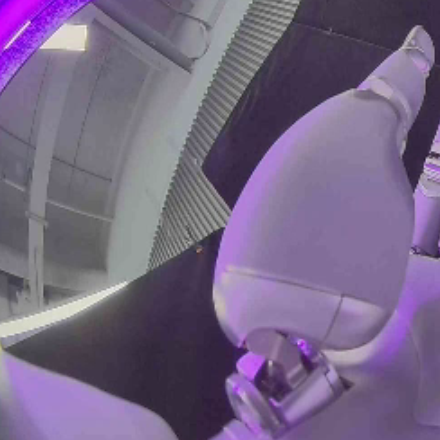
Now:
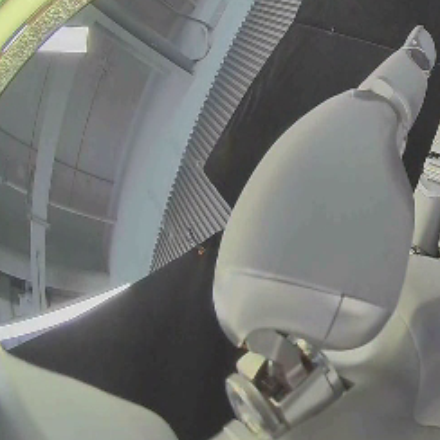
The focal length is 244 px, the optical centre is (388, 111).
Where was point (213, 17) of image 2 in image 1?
[212, 15]
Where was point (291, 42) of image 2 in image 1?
[289, 41]
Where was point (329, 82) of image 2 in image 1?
[327, 81]
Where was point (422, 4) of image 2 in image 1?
[421, 5]
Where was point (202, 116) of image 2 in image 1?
[200, 114]
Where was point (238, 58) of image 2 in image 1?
[236, 57]
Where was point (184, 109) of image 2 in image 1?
[182, 107]
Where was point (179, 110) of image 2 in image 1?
[177, 109]
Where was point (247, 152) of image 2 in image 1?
[246, 151]
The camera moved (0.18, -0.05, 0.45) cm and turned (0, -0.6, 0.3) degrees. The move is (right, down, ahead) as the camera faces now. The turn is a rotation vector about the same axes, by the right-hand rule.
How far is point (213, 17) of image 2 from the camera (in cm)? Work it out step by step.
Same point in image 1: (212, 15)
Lens distortion: too large to triangulate
Estimated depth ≈ 138.1 cm
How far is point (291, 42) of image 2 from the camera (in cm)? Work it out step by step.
Same point in image 1: (289, 41)
Lens distortion: too large to triangulate
Estimated depth ≈ 107.1 cm
